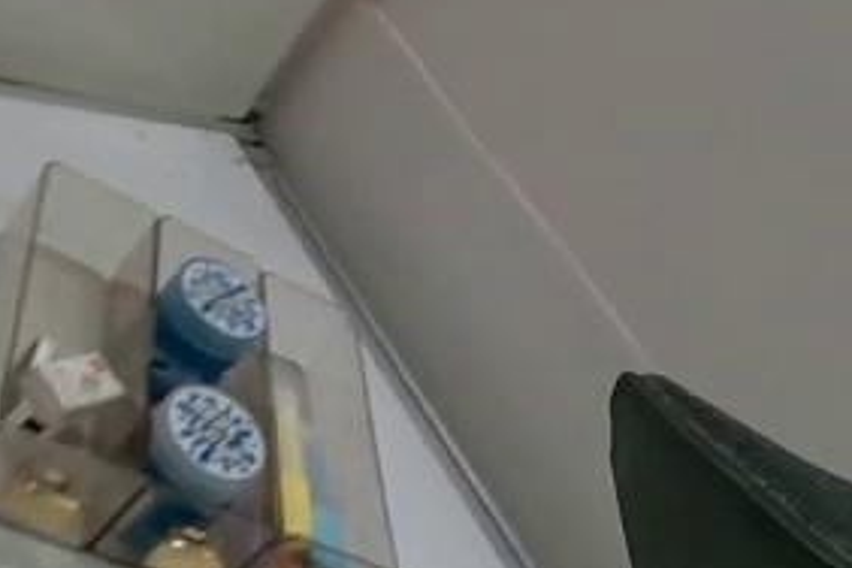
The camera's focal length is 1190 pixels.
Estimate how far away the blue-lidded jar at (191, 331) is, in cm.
69.0
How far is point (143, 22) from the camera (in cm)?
92.5
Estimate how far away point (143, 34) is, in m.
0.934
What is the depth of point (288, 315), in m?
0.809
